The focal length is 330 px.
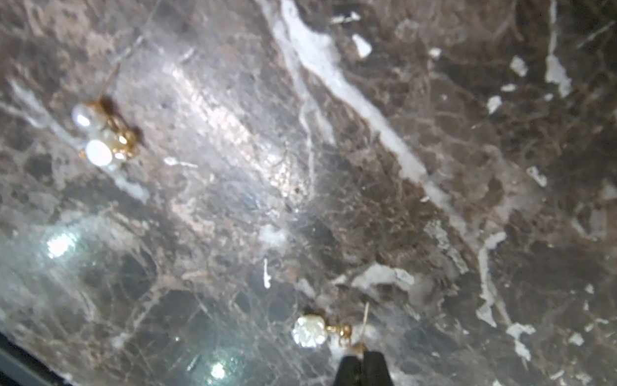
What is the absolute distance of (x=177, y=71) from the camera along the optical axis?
100mm

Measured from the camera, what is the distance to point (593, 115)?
0.078 m

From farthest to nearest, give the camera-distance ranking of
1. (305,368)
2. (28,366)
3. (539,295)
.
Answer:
(28,366) > (305,368) > (539,295)

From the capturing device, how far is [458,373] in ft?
0.369

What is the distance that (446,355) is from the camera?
4.37 inches

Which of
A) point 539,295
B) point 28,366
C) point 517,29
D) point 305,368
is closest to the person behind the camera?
point 517,29

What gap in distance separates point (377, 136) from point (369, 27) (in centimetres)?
2.7

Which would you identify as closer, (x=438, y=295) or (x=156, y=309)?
(x=438, y=295)

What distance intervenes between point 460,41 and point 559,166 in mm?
44

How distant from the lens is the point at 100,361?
142mm

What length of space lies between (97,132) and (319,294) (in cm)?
8.0

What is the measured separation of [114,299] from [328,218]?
0.272 ft

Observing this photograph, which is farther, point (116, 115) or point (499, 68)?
point (116, 115)

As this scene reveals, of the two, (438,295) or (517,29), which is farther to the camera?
(438,295)

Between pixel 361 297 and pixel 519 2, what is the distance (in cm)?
9.2

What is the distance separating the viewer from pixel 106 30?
100mm

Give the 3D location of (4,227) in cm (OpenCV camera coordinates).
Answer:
(-10.0, 1.0, 13.0)

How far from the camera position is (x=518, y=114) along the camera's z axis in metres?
0.083

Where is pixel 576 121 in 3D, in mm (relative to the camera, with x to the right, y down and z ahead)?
(73, -18, 80)

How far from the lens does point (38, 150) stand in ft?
0.384

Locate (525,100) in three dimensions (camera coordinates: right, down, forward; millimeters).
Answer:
(59, -23, 81)

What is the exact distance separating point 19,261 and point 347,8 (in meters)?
0.136

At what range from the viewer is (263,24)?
0.296ft
